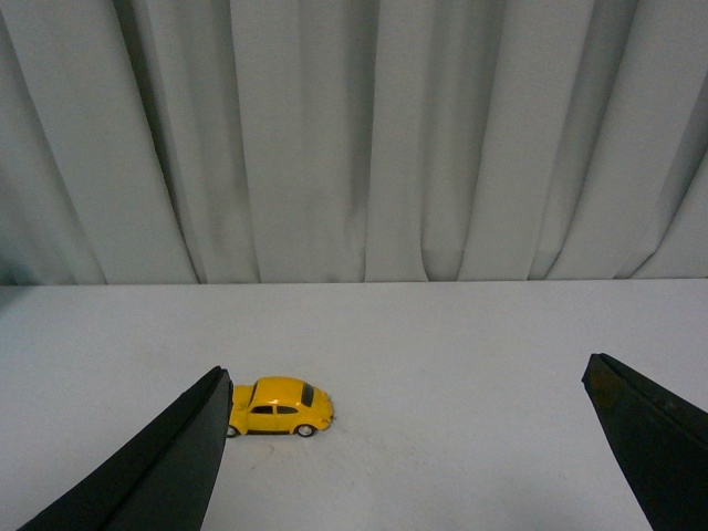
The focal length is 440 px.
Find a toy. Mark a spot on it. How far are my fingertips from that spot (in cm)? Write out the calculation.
Where the fingertips would meet: pixel (388, 369), depth ≈ 10.0 cm
Toy: pixel (281, 404), depth ≈ 35.1 cm
Ahead = object depth − fingertip depth = 35.1 − 10.0 = 25.1 cm
Right of the fingertips ≈ -6.6 cm
Down from the fingertips ≈ 8.4 cm
Distance = √(ahead² + right² + down²) = √(25.1² + (-6.6)² + 8.4²) = 27.3 cm
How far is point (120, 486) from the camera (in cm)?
6.6
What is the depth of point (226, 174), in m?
0.480
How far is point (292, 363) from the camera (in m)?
0.476
